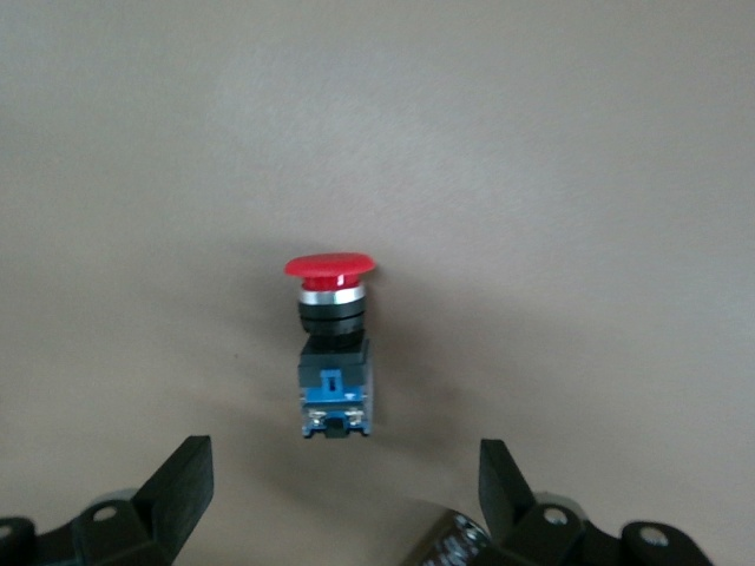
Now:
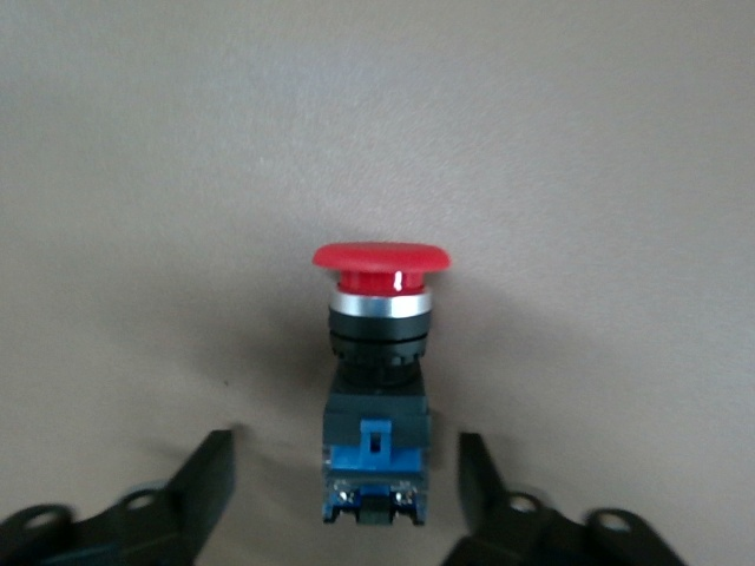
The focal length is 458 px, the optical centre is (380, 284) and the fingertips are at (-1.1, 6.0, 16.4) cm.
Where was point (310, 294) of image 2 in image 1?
[290, 290]
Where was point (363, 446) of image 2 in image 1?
[324, 387]
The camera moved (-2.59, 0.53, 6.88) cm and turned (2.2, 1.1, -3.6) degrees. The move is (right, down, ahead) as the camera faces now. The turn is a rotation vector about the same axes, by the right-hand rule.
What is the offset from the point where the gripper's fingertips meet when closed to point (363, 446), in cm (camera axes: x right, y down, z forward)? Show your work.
Match in image 1: (324, 387)
Lens distortion: small
Corrected for the turn = (324, 387) rotated by (-2.2, -1.1, 3.6) degrees = (307, 402)
Shift in x = 307 - 363 = -56 px
Pixels from centre = 307 - 380 = -73 px
Depth = (focal length * move right - pixels from centre * move ahead) / shift = (458 * (-2.59) - (-73) * 6.88) / (-56) = (-1186.22 - (-502.24)) / (-56) = -683.98 / (-56) = 12.2 cm
Right of the camera = (x - centre x) * depth / focal length = (363 - 380) * 12.2 / 458 = -0.5 cm
Down from the camera = (y - centre y) * depth / focal length = (446 - 284) * 12.2 / 458 = 4.3 cm
From the fingertips = (right, down, depth) - fingertips = (-0.5, 4.3, 12.2) - (-1.1, 6.0, 16.4) = (0.6, -1.7, -4.2) cm
Is that point where the fingertips would close? no
